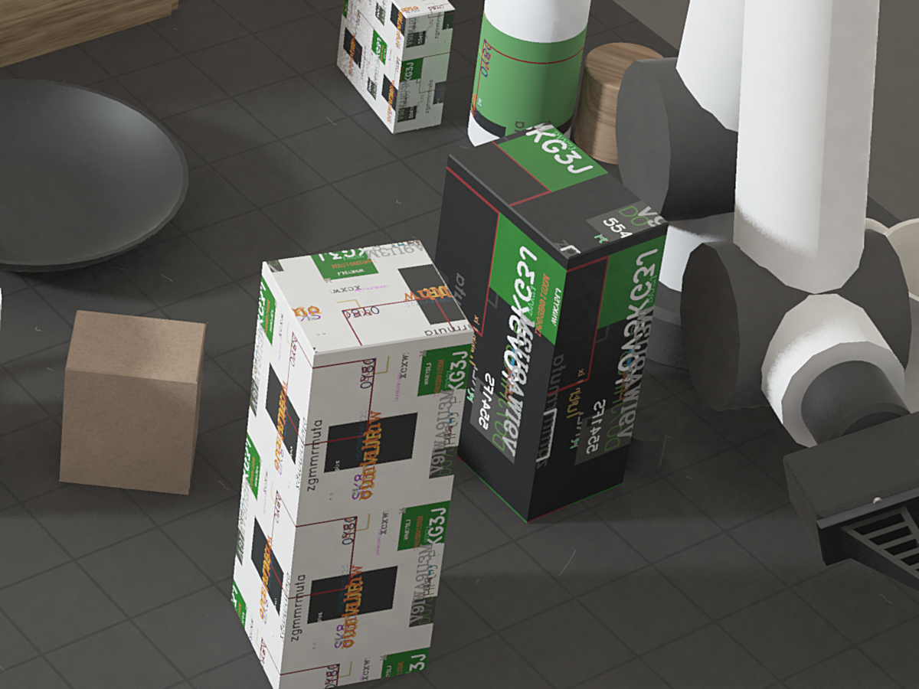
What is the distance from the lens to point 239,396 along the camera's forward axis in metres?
1.81

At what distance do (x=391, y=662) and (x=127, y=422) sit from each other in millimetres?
181

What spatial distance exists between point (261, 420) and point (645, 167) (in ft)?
1.03

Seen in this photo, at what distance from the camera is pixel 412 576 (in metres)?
1.62

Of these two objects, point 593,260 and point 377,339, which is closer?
point 377,339

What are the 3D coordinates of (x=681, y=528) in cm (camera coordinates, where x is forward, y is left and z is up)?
(176.4, -11.0, -9.1)

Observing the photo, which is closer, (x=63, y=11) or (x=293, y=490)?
(x=293, y=490)

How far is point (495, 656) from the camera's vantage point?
5.500ft

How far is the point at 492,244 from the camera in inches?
67.09

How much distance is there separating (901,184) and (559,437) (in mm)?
1900

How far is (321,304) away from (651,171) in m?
0.32

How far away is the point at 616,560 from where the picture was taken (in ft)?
5.71

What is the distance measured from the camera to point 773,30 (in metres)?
1.69

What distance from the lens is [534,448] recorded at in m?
1.73

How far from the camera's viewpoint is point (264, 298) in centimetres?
156.9

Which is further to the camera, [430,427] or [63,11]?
[63,11]

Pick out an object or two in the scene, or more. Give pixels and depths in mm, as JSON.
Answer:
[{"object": "box", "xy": [132, 402], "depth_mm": 1709}]

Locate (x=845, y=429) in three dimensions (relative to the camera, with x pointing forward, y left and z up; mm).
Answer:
(1675, -181, -40)
